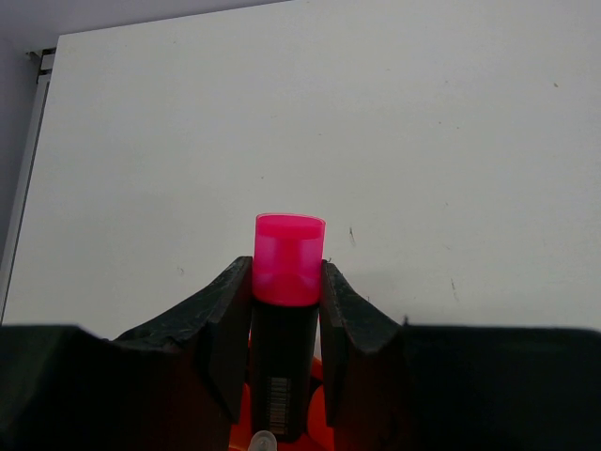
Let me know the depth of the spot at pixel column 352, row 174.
315 millimeters.
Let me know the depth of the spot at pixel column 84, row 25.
399 millimeters.
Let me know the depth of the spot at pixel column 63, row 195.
339 millimeters.
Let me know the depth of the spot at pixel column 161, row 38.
391 millimeters.
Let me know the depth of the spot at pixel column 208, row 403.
72 millimeters.
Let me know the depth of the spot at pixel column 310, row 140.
330 millimeters.
